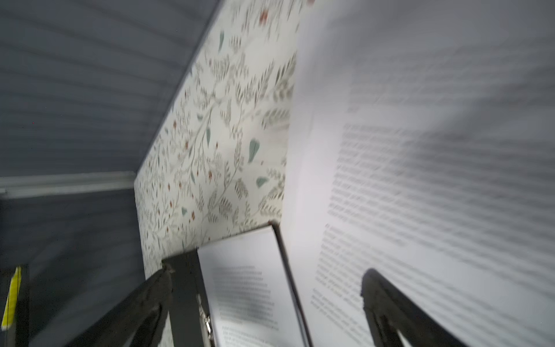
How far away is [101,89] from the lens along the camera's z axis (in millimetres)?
406

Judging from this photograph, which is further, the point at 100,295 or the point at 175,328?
the point at 100,295

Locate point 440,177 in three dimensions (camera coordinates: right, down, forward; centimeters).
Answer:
(10.6, 0.5, 12.0)

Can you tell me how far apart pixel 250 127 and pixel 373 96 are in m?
0.144

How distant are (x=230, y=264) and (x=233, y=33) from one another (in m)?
0.306

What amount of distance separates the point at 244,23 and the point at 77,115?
46.2cm

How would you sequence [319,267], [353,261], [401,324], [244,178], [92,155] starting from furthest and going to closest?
[92,155]
[244,178]
[319,267]
[353,261]
[401,324]

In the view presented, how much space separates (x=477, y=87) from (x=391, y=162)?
56 mm

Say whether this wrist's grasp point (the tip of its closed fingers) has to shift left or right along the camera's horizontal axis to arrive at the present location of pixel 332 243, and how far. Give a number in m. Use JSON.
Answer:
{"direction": "right", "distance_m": 0.058}

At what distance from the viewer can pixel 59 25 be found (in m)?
0.285

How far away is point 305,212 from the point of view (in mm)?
192

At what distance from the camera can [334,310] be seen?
0.174 metres

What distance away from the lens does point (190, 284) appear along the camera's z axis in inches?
15.51

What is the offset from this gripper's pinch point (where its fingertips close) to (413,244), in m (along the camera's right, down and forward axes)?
(0.099, -0.003, 0.036)

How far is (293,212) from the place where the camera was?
0.667 feet

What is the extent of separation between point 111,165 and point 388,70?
2.864ft

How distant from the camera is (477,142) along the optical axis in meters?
0.108

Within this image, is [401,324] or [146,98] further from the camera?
[146,98]

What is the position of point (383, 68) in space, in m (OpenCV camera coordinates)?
(0.083, -0.067, 0.139)

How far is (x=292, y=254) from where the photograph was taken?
206mm

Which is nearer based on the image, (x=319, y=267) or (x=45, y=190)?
(x=319, y=267)

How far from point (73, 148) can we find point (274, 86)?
25.79 inches

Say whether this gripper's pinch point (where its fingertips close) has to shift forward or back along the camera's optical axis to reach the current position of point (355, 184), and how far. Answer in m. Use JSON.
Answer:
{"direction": "forward", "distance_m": 0.062}

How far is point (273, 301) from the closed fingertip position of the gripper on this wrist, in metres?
0.159

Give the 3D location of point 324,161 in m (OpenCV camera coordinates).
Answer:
(0.051, -0.007, 0.176)

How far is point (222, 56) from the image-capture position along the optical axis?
0.287 meters

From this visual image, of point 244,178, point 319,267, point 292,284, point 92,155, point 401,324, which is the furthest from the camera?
point 92,155
